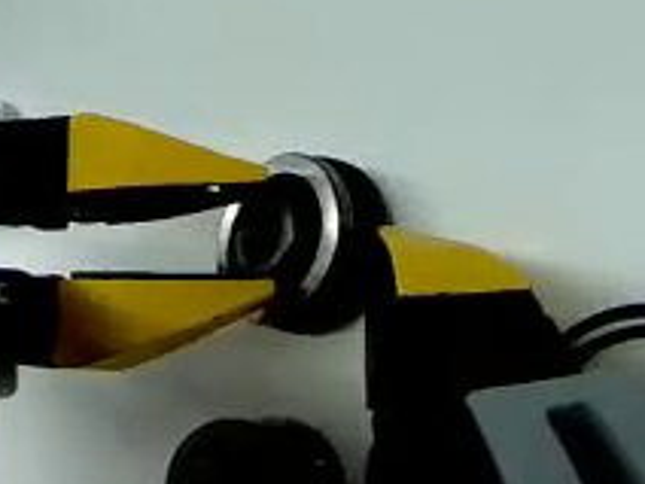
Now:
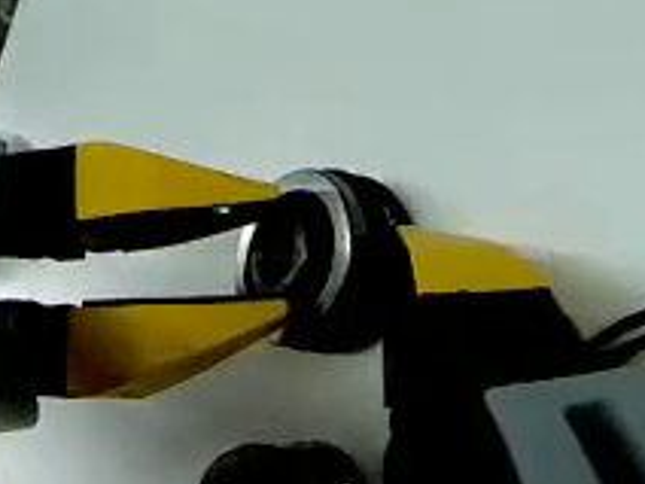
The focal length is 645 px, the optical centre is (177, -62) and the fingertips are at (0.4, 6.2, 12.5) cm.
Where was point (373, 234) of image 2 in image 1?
[358, 227]
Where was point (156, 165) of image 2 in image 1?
[149, 141]
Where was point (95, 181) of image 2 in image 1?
[88, 154]
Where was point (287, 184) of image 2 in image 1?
[276, 166]
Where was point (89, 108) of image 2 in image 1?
[61, 70]
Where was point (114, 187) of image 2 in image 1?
[106, 160]
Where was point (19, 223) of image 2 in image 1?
[8, 192]
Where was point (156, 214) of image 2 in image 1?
[148, 190]
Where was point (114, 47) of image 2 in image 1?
[92, 15]
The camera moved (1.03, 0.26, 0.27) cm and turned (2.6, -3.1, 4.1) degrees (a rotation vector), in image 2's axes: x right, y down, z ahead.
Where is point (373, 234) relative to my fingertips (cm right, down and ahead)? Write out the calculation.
In image 1: (358, 227)
Lens distortion: noticeable, but triangulation still works here
Corrected for the turn = (358, 227) rotated by (-2.6, 3.1, -4.1) degrees = (423, 253)
Parallax in x = 423 − 373 = 50 px
Pixels from centre = 423 − 177 = 246 px
Depth = (focal length × move right − pixels from centre × move ahead) ÷ parallax = (645 × 1.03 − 246 × 0.27) ÷ 50 = (664.35 − 66.42) ÷ 50 = 597.93 ÷ 50 = 12.0 cm
Right of the camera ≈ 4.1 cm
Down from the camera ≈ 6.2 cm
From the fingertips = (right, down, depth) − fingertips = (4.1, 6.2, 12.0) − (0.4, 6.2, 12.5) = (3.7, 0.0, -0.5) cm
Between the fingers? maybe
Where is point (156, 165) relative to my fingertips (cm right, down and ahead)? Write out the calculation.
In image 1: (149, 141)
Lens distortion: small
Corrected for the turn = (149, 141) rotated by (-2.6, 3.1, -4.1) degrees = (200, 174)
Parallax in x = 200 − 156 = 44 px
Pixels from centre = 200 − 177 = 23 px
Depth = (focal length × move right − pixels from centre × move ahead) ÷ parallax = (645 × 1.03 − 23 × 0.27) ÷ 44 = (664.35 − 6.21) ÷ 44 = 658.14 ÷ 44 = 15.0 cm
Right of the camera ≈ -0.5 cm
Down from the camera ≈ 5.5 cm
From the fingertips = (right, down, depth) − fingertips = (-0.5, 5.5, 15.0) − (0.4, 6.2, 12.5) = (-0.9, -0.7, 2.5) cm
Between the fingers? no
